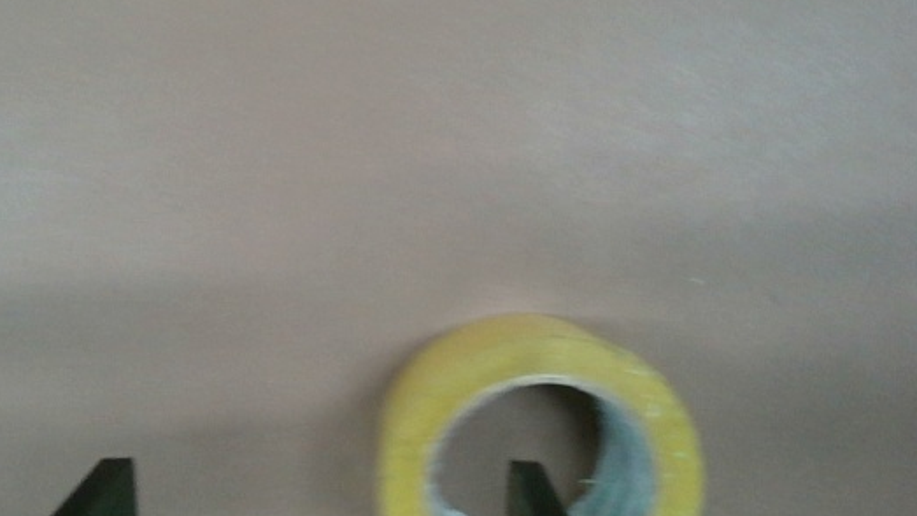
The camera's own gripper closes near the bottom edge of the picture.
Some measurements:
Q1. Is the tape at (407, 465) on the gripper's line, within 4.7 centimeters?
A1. yes

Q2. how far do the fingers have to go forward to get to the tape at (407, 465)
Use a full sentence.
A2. The gripper's remaining advance to be level with the tape at (407, 465) is 62 millimeters.

